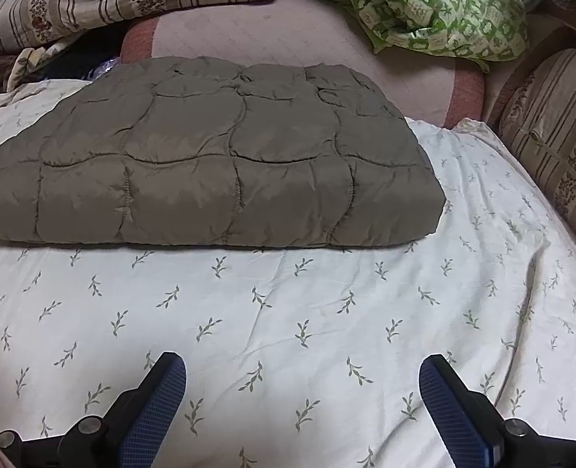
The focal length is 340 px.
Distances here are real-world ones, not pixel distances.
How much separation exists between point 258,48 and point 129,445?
25.83 inches

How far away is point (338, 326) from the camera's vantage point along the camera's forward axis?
0.27m

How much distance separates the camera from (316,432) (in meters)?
0.20

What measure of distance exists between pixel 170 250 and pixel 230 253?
2.35 inches

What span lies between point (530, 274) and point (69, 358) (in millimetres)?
486

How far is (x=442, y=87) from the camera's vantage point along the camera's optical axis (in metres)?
0.60

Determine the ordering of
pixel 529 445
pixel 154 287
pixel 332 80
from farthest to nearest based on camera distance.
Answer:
1. pixel 332 80
2. pixel 154 287
3. pixel 529 445

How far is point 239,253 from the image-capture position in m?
0.32

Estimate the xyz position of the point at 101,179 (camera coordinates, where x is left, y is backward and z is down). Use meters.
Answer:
(0.161, -0.256, -0.051)

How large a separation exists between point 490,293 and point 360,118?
0.23 meters

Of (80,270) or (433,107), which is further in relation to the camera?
(433,107)

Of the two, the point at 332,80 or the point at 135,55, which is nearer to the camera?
the point at 332,80

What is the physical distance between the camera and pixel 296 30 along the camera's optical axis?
56.7 centimetres

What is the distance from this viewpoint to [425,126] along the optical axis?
0.59 meters

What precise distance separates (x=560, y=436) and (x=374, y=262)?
0.26 metres

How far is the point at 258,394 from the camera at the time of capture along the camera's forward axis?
21.8cm

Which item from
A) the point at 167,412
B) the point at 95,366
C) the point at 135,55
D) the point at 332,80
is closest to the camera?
the point at 167,412

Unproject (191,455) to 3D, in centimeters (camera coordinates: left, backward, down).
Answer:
(6.6, -17.7, 14.2)

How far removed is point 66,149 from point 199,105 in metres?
0.14

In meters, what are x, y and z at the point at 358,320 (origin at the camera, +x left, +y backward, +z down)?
(-0.060, -0.273, 0.074)

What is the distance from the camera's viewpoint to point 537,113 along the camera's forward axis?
19.88 inches

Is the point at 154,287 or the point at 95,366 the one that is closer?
the point at 95,366

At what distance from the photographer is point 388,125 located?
0.34m
